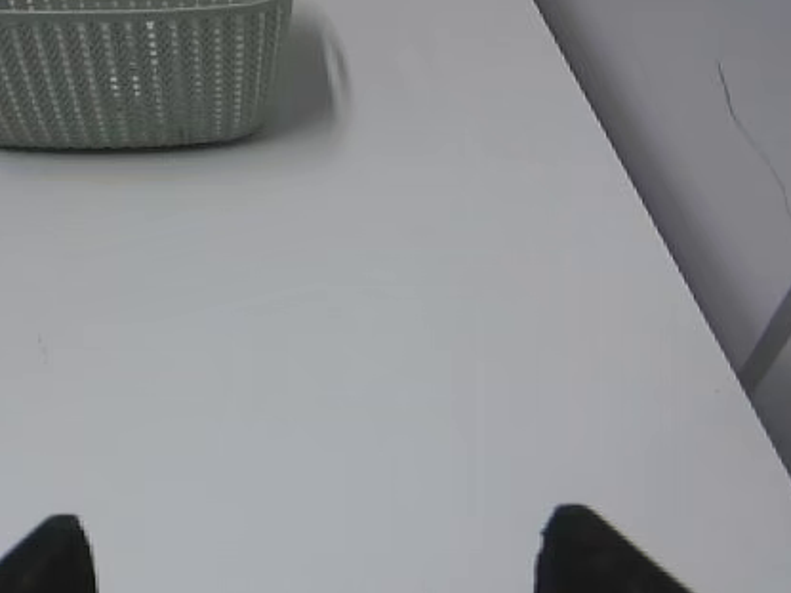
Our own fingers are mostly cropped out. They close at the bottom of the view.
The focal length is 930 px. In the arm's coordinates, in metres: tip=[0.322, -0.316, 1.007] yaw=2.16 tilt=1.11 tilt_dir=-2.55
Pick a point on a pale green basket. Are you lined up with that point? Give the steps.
Pale green basket: pixel (101, 54)
Going straight down, the gripper lands: below the picture
Error right in the picture ≈ -0.101 m
Error up in the picture ≈ 0.357 m
Picture right, in the arm's axes = (cos(yaw), sin(yaw)) = (cos(2.16), sin(2.16)) = (-0.556, 0.831)
Picture up, in the arm's axes = (-sin(yaw), cos(yaw)) = (-0.831, -0.556)
Move = error right · picture right + error up · picture up = -0.101 · (-0.556, 0.831) + 0.357 · (-0.831, -0.556) = (-0.241, -0.282) m
New position = tip + move = (0.322, -0.316) + (-0.241, -0.282) = (0.081, -0.598) m
Length of the move = √((-0.241)² + (-0.282)²) = 0.371 m
Lined up (within 0.02 m)? 0.371 ≥ 0.02, so no
